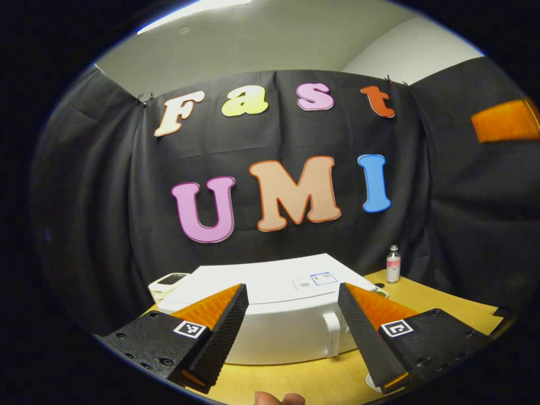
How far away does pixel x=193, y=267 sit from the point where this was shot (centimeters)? 69.6 cm
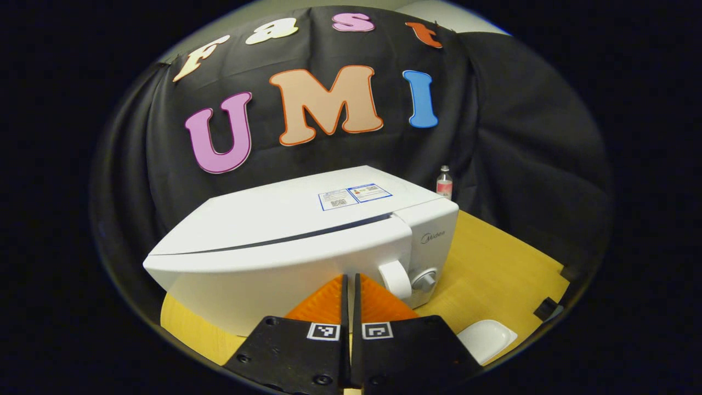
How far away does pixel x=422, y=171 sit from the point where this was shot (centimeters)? 66.4 cm
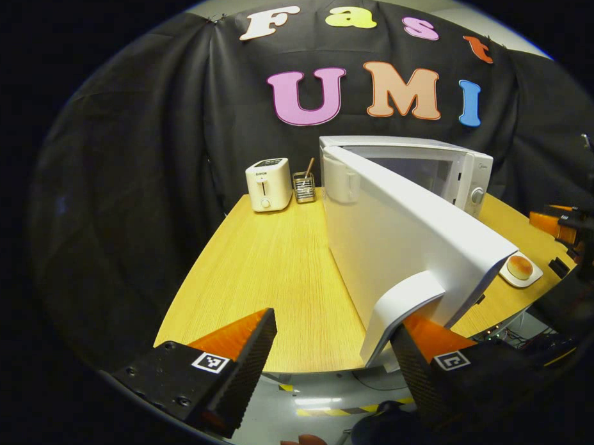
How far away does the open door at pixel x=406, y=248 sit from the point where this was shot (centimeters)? 13.3 cm
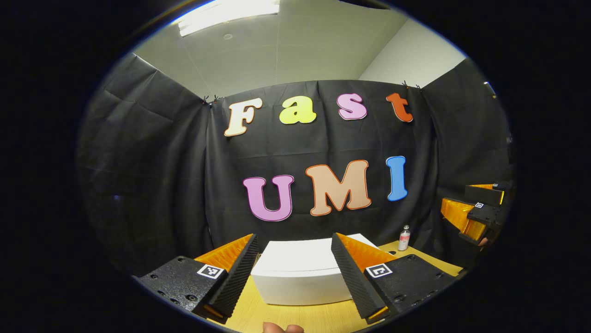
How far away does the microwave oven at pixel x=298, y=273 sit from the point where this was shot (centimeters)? 30.8 cm
